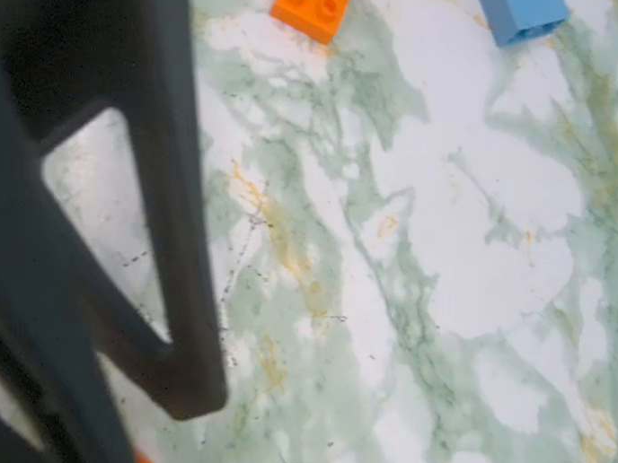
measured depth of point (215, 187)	0.263 meters
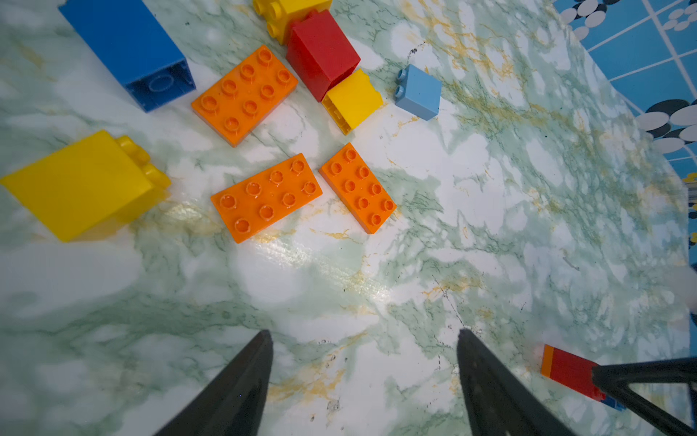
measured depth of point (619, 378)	0.216 meters
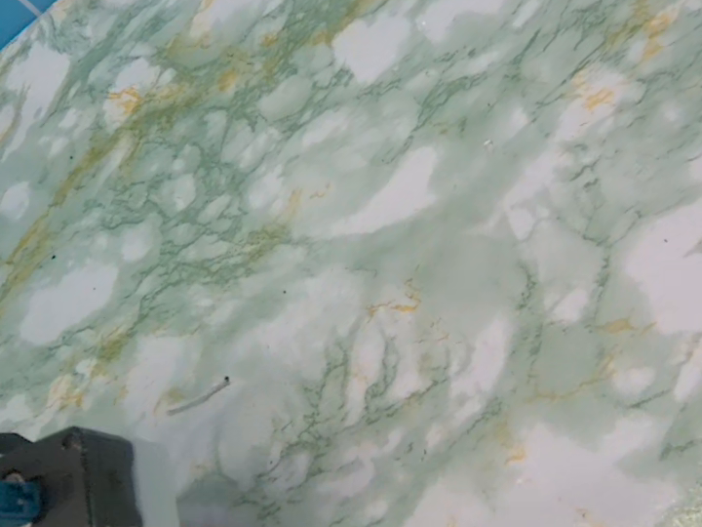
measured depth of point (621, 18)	0.280 meters
